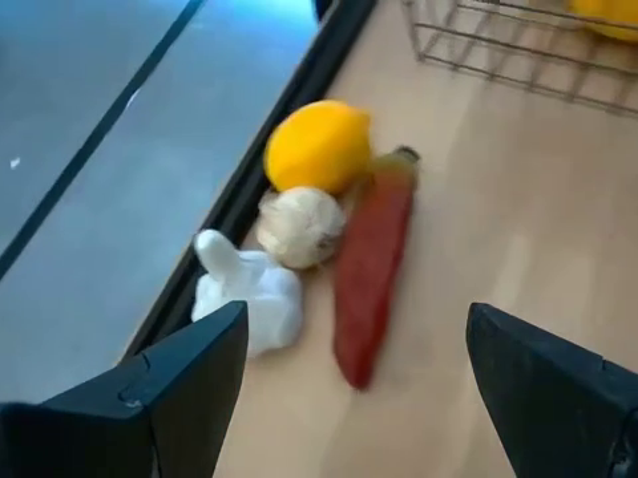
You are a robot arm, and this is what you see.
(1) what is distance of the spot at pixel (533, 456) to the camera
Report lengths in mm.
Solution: Estimated at 79 mm.
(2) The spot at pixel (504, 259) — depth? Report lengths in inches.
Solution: It's about 9.0 in away.
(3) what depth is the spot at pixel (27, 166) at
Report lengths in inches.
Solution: Its depth is about 65.4 in.
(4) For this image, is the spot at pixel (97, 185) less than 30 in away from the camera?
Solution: No.
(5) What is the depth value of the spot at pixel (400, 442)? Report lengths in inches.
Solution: It's roughly 7.9 in from the lens.
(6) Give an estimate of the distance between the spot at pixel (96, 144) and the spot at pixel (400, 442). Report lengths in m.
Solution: 1.736 m or so.
